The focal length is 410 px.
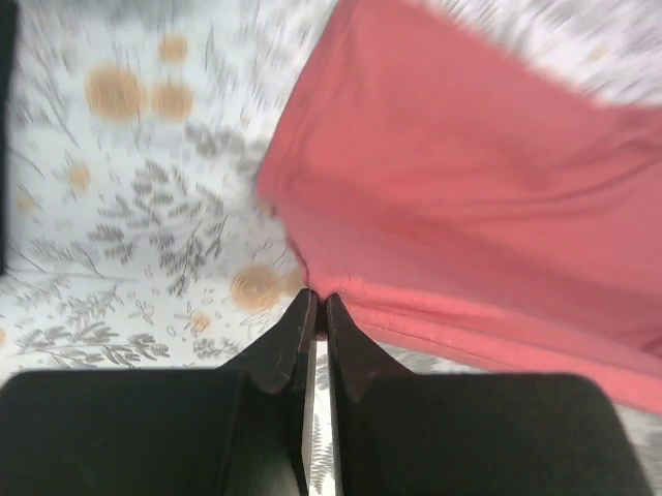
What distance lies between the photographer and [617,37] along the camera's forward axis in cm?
40.9

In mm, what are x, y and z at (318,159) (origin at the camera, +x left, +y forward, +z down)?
(4, 344, -78)

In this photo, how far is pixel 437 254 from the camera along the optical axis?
38.0 cm

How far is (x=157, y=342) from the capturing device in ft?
1.066

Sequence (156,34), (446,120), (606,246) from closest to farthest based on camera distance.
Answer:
(156,34)
(446,120)
(606,246)

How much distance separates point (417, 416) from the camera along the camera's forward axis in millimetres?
31

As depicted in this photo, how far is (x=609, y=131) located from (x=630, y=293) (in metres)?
0.175

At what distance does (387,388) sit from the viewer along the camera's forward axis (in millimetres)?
33

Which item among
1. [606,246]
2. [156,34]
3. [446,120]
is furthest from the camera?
[606,246]

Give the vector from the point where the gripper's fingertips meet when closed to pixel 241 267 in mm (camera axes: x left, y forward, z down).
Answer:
(66, 187, -5)

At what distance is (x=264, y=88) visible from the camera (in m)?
0.329

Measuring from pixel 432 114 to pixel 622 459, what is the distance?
37.1 cm

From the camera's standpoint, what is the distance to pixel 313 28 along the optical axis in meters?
0.334

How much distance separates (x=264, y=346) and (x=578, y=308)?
1.433ft

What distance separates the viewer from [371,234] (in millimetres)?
359

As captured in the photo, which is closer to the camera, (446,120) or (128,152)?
(128,152)

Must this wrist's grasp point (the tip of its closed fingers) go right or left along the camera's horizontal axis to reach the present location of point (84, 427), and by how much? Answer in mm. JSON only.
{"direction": "left", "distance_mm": 17}

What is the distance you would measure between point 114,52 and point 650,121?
1.693 ft

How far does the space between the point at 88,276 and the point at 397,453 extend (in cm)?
33.5

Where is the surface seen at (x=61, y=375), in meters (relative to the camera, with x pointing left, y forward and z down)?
(0.022, 0.033, 0.010)

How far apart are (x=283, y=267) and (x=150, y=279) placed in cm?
10.7

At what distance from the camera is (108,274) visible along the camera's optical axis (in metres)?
0.312

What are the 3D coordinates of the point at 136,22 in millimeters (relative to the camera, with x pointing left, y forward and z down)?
(141, 302, -173)

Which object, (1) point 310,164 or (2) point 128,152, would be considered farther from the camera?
(1) point 310,164

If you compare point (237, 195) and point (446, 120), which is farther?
point (446, 120)

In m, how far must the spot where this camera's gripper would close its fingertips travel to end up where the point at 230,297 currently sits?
0.202

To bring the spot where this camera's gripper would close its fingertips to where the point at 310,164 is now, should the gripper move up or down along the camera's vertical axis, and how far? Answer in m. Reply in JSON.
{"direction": "up", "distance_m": 0.092}
